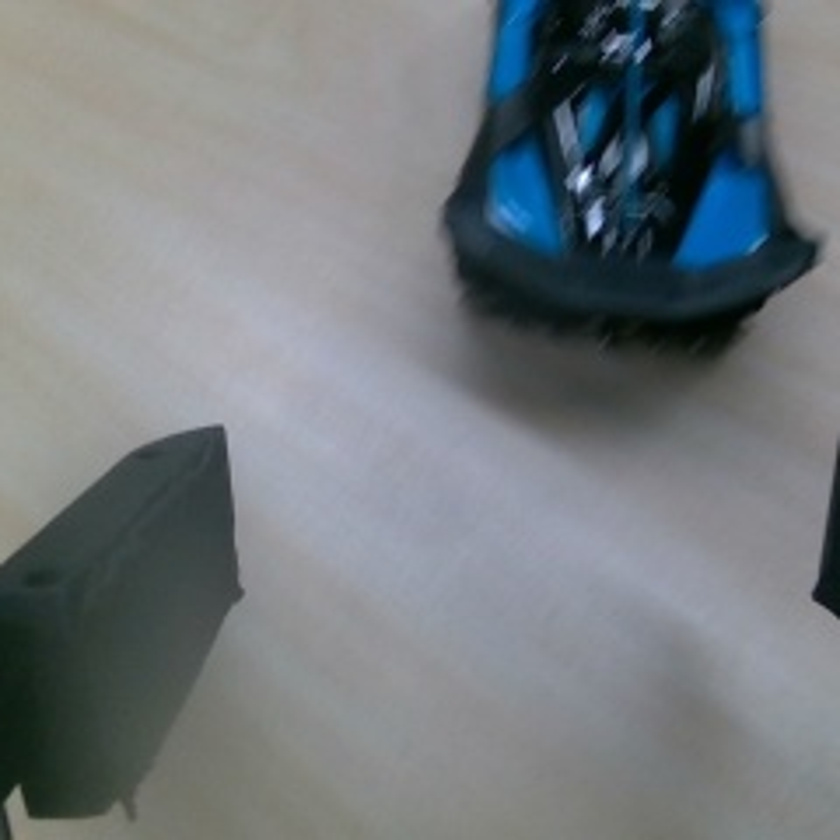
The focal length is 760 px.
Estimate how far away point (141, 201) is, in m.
0.19
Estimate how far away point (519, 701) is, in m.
0.13
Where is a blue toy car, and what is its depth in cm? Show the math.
Position in the image: (624, 236)
Edges: (463, 173), (771, 173)
Apparent size = 771 - 463 = 308 px
True size: about 6.0 cm
Distance = focal length * true size / apparent size = 760 * 6.0 / 308 = 14.8 cm
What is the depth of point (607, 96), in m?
0.16
